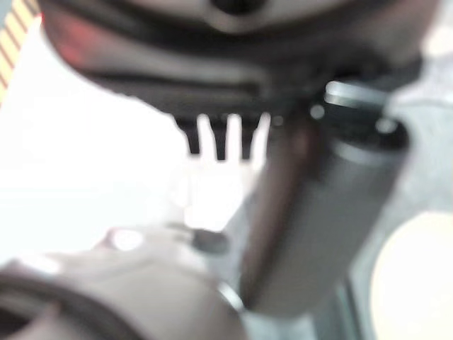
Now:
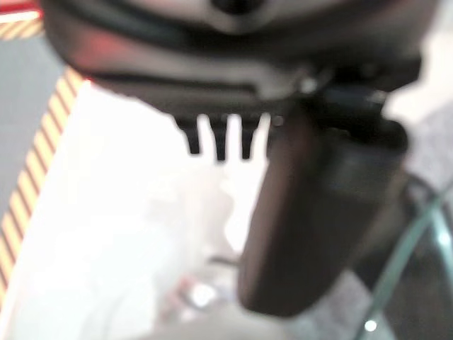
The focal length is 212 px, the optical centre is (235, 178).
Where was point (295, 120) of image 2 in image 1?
on the gripper
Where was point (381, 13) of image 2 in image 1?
on the gripper
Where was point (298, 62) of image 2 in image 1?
on the gripper
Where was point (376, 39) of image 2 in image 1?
on the gripper
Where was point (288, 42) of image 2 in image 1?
on the gripper
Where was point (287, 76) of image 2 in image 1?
on the gripper
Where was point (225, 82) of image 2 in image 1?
on the gripper
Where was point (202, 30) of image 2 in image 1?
on the gripper
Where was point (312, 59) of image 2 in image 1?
on the gripper
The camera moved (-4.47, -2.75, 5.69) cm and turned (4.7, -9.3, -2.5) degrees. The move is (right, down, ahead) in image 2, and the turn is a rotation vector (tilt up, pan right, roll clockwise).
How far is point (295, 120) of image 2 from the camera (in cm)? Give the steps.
Same point in image 1: it moves with the camera, so can't triangulate
Estimated depth ≈ 5.2 cm
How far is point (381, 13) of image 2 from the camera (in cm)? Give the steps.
Same point in image 1: it moves with the camera, so can't triangulate
Estimated depth ≈ 3.4 cm
